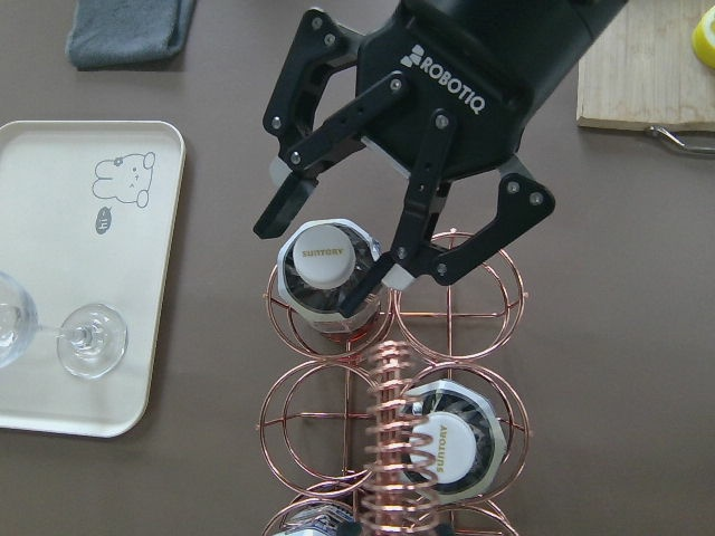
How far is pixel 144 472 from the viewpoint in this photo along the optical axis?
45.9cm

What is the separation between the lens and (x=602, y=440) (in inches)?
16.62

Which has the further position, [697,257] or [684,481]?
[697,257]

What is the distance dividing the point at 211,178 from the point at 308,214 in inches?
4.24

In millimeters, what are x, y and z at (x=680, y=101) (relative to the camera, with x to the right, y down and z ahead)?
(285, -150, 457)

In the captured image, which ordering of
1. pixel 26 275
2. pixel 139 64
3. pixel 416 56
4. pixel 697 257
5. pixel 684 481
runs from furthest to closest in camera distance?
pixel 139 64 → pixel 26 275 → pixel 697 257 → pixel 684 481 → pixel 416 56

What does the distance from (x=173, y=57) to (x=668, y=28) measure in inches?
19.19

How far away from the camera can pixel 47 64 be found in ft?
1.870

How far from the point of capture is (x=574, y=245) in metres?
0.460

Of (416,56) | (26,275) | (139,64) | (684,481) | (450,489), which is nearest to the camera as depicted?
(416,56)

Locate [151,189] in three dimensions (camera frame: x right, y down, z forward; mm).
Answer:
(-206, -82, 519)

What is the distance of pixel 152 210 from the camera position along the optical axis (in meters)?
0.513

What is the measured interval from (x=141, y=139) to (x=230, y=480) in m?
0.346

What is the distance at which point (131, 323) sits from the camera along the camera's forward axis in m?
0.489

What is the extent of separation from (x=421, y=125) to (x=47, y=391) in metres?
0.456

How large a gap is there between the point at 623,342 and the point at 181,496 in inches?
15.78

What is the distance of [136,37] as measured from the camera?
0.548 metres

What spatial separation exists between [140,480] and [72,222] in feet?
0.852

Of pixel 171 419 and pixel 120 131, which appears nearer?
pixel 171 419

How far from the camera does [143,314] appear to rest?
49.0cm

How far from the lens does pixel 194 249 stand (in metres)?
0.501

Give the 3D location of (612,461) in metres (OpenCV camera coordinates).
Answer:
(0.205, 0.154, 0.418)

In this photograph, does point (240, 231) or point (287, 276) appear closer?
point (287, 276)
